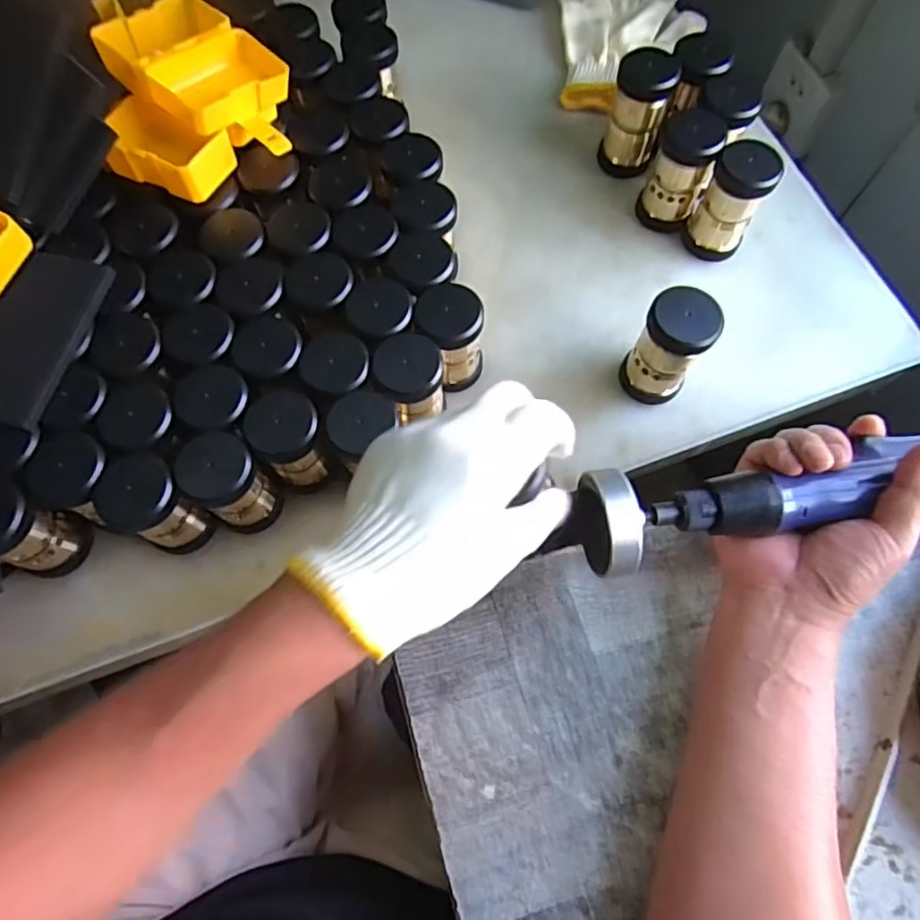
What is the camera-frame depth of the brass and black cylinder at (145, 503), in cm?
38.6
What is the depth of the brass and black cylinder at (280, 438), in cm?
39.6
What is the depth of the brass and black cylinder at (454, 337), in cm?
42.6
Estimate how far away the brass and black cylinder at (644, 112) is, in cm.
49.1
